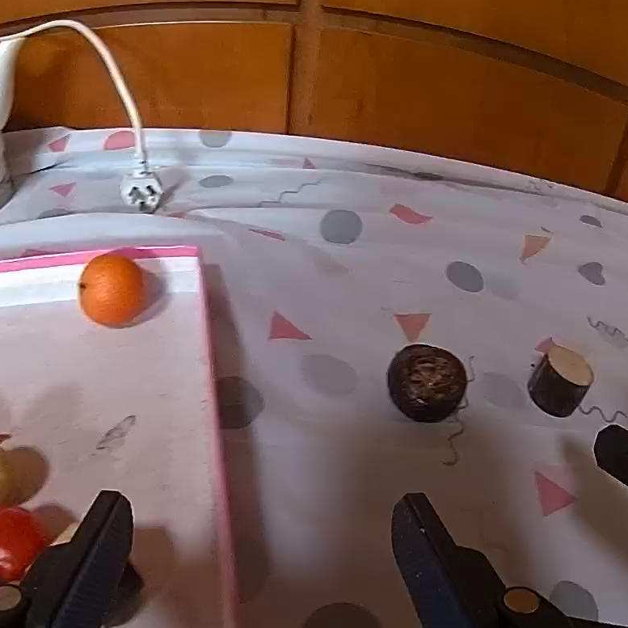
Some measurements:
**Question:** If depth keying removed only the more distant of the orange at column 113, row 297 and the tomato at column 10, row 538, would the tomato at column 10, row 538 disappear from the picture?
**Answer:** no

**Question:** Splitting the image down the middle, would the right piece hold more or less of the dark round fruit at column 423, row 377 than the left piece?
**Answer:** more

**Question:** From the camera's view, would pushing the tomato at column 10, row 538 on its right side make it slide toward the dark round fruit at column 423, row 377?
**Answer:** no

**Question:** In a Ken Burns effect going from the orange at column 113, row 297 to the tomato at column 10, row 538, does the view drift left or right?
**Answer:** left

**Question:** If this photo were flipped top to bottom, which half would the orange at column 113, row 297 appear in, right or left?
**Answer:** left

